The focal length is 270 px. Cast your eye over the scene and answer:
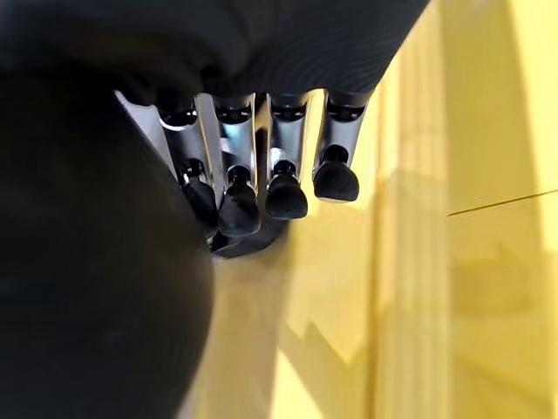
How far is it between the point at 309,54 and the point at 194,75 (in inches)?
1.04

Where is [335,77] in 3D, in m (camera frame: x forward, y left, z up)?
(0.072, -0.018, 0.038)

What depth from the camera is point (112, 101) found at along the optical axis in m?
0.062

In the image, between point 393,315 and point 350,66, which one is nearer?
point 350,66

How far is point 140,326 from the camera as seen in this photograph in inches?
2.53

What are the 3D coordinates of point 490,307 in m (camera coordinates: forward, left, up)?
(0.188, -0.153, -0.058)

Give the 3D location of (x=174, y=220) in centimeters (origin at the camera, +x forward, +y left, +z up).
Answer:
(7.9, 2.6, 0.1)

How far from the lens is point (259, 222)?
0.393 ft

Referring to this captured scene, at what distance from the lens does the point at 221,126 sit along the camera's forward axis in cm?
11.2

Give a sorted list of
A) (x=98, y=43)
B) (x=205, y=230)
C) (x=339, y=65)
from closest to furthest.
(x=98, y=43)
(x=339, y=65)
(x=205, y=230)

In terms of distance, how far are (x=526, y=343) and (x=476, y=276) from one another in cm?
4.8

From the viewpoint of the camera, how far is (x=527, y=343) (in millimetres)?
174

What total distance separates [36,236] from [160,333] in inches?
1.42

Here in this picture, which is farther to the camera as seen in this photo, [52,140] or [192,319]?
[192,319]

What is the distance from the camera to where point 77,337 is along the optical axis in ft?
0.172

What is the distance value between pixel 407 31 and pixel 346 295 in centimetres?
21.0

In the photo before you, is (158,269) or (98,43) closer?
(98,43)

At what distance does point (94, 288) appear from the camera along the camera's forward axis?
56 millimetres

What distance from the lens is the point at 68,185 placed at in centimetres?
5.2

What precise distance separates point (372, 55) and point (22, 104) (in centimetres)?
7.3

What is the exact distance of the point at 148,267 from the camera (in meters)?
0.068

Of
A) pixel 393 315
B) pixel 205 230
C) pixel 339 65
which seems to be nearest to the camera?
pixel 339 65

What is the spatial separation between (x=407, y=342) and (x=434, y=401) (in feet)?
0.125
